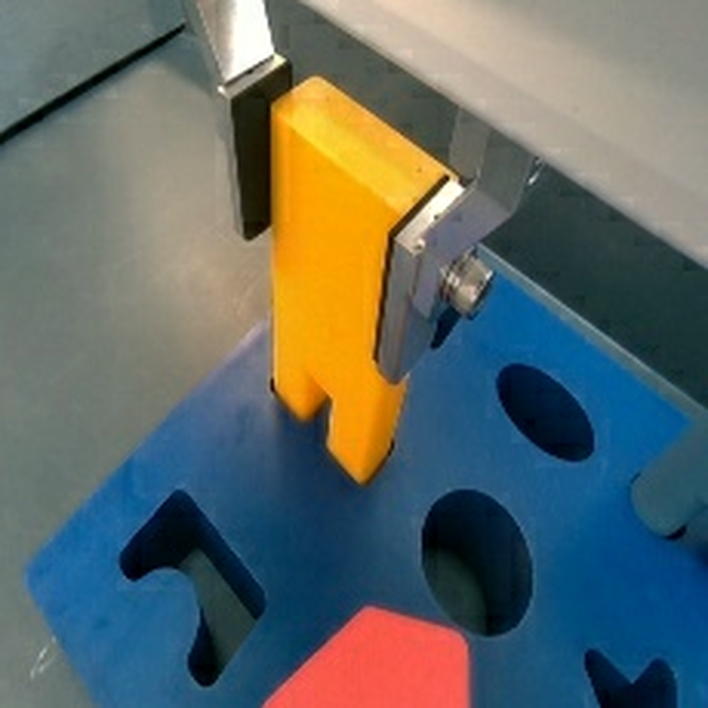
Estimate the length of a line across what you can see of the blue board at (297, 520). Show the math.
True size ≈ 22.0 cm
Edge pixels: (72, 520), (635, 520)
Size in pixels = 635 − 72 = 563 px
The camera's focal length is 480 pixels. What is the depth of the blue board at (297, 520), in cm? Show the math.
Distance = focal length × true size / size in pixels = 480 × 22.0 / 563 = 18.8 cm
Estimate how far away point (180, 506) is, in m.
0.194
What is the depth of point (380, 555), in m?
0.178
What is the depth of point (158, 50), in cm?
42.4
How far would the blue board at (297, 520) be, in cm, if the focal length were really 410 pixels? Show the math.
Distance = focal length × true size / size in pixels = 410 × 22.0 / 563 = 16.0 cm
